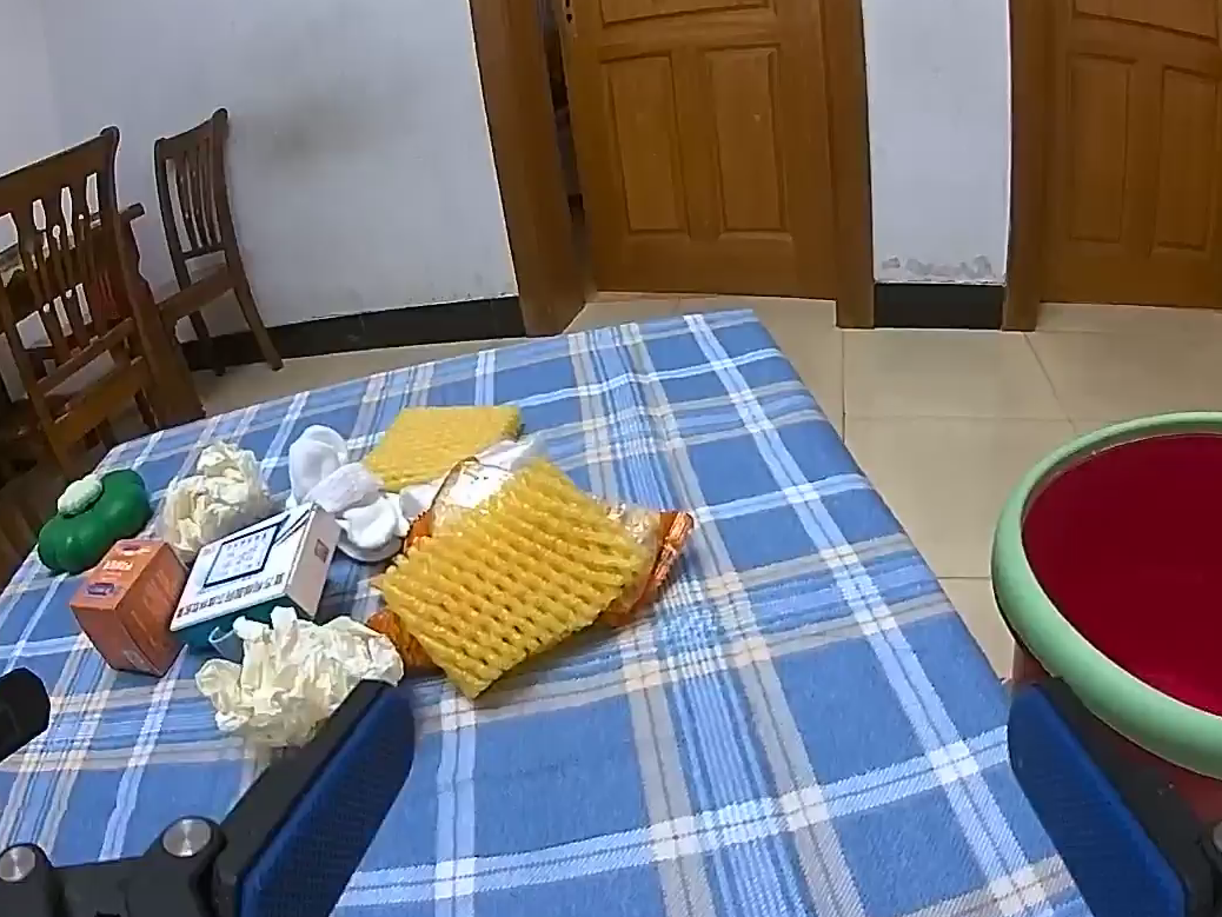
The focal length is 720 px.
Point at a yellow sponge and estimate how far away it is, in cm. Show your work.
Position in the image: (531, 562)
Opposite edges: (467, 511), (562, 640)
Size in the image = √((562 - 467)² + (640 - 511)²) = 160 px
True size ≈ 5.7 cm
Depth = focal length × true size / size in the image = 720 × 5.7 / 160 = 25.6 cm
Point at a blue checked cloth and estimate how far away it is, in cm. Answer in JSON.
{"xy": [721, 901], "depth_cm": 16.9}
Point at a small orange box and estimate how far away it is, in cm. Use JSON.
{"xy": [126, 598], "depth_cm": 23.7}
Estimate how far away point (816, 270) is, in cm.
200.2
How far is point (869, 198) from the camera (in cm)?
166.7
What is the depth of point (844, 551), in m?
0.287
